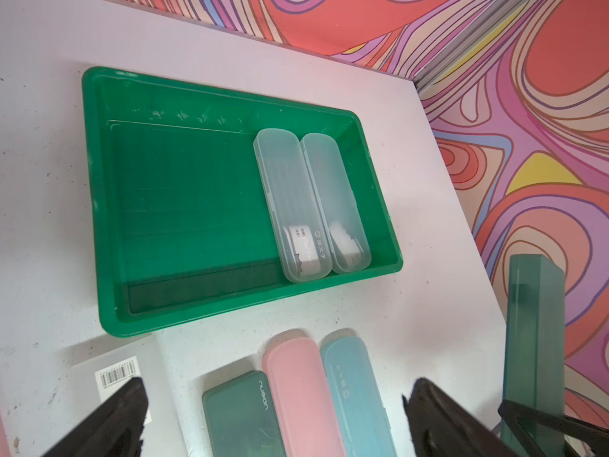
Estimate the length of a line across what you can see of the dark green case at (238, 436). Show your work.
Real size ~ 7.1 cm
Endpoints: (211, 443), (279, 427)
Apparent size = sqrt((279 - 211)**2 + (443 - 427)**2) = 70 px
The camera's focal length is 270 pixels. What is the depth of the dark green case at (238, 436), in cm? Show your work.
Distance = focal length * real size / apparent size = 270 * 7.1 / 70 = 27.4 cm
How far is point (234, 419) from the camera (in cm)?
27.1
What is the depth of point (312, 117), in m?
0.406
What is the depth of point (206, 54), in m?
0.418
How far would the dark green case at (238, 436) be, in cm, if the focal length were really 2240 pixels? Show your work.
Distance = focal length * real size / apparent size = 2240 * 7.1 / 70 = 227.2 cm
